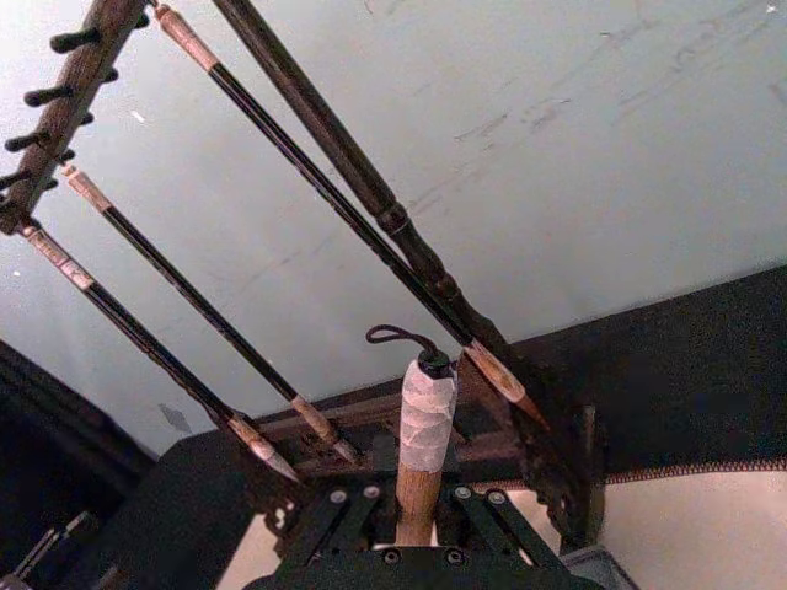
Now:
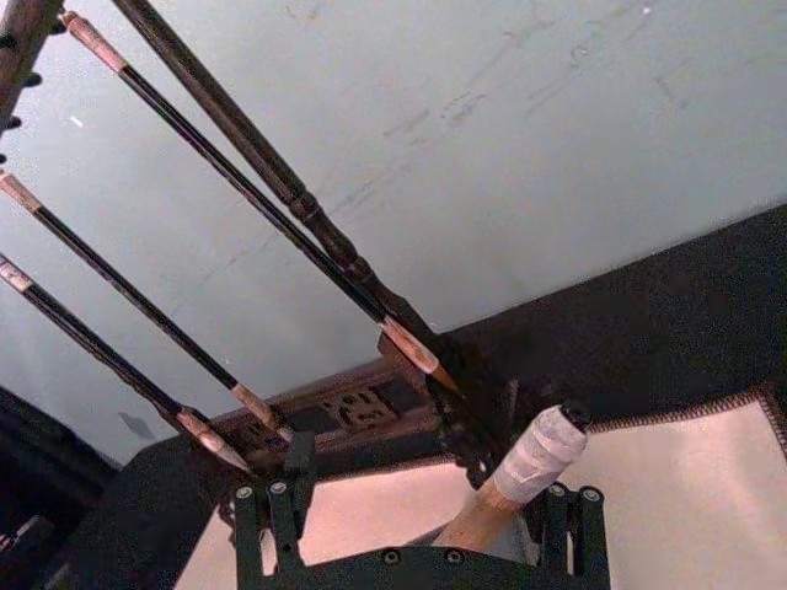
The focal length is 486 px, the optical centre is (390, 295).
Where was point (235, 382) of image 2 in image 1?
[294, 394]
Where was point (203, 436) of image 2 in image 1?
[253, 444]
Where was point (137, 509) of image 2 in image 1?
[174, 503]
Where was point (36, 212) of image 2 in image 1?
[105, 211]
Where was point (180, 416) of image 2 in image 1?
[232, 421]
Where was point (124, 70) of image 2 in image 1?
[214, 68]
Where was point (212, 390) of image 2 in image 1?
[258, 391]
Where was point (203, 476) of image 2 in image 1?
[250, 483]
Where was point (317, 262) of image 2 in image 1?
[403, 278]
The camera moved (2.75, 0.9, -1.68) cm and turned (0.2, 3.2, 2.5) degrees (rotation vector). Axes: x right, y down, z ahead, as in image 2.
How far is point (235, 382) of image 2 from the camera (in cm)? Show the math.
Same point in image 1: (294, 394)
Lens distortion: small
Corrected for the turn = (294, 394) rotated by (-0.2, -3.2, -2.5) degrees = (270, 402)
Parallax in x = 270 − 235 = 35 px
Pixels from centre = 270 − 390 = -120 px
Depth = (focal length × move right − pixels from centre × move ahead) ÷ parallax = (486 × 2.75 − (-120) × (-1.68)) ÷ 35 = (1336.5 − 201.6) ÷ 35 = 1134.9 ÷ 35 = 32.4 cm
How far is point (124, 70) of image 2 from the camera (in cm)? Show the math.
Same point in image 1: (214, 68)
Lens distortion: small
Corrected for the turn = (214, 68) rotated by (-0.2, -3.2, -2.5) degrees = (173, 74)
Parallax in x = 173 − 124 = 49 px
Pixels from centre = 173 − 390 = -217 px
Depth = (focal length × move right − pixels from centre × move ahead) ÷ parallax = (486 × 2.75 − (-217) × (-1.68)) ÷ 49 = (1336.5 − 364.56) ÷ 49 = 971.94 ÷ 49 = 19.8 cm
